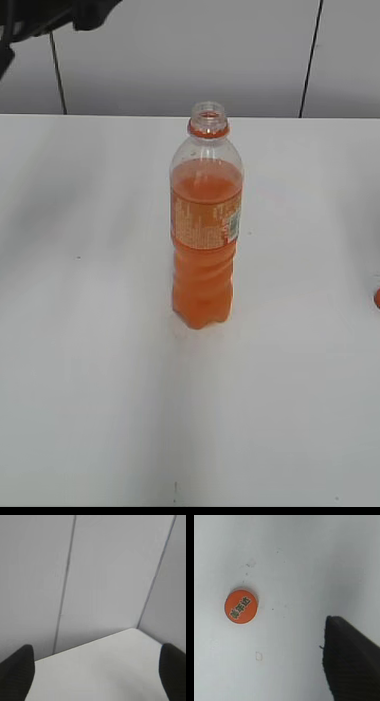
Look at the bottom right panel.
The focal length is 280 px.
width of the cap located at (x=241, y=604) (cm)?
Around 2.7 cm, I'd say.

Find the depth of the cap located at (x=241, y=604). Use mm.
Its depth is about 239 mm.

